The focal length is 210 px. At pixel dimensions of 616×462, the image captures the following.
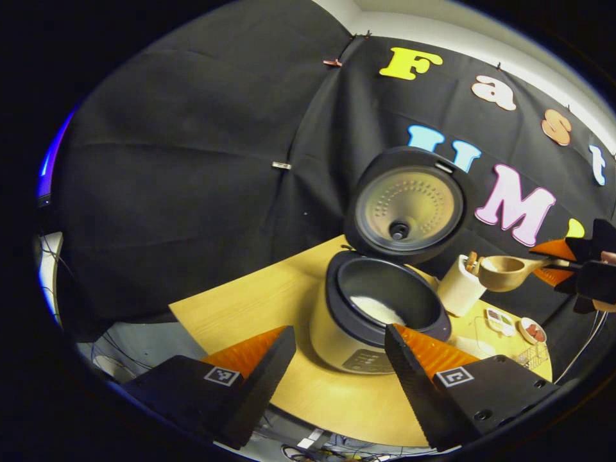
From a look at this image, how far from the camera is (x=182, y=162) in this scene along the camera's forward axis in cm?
56.2

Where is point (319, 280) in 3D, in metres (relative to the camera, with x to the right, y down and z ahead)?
(0.028, 0.156, 0.551)

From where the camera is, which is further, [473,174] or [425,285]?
[473,174]

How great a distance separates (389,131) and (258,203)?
71.3 centimetres

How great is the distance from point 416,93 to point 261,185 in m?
0.894

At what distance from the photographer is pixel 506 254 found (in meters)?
0.559

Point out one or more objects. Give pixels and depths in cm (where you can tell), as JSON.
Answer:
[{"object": "spoon", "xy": [504, 271]}, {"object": "holder", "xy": [461, 287], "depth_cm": 45.8}]

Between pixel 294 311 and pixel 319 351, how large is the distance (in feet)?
0.505

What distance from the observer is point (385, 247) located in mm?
400

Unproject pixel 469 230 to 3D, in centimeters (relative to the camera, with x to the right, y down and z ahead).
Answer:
(65.3, -0.9, 64.9)

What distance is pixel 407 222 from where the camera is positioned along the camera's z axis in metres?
0.366

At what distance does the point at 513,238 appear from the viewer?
535 mm

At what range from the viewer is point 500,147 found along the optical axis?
50.3cm

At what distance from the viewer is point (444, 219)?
1.092 ft

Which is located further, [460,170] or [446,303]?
[446,303]

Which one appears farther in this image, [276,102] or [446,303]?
[276,102]

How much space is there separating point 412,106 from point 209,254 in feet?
3.881

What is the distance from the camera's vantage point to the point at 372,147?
80.9 cm
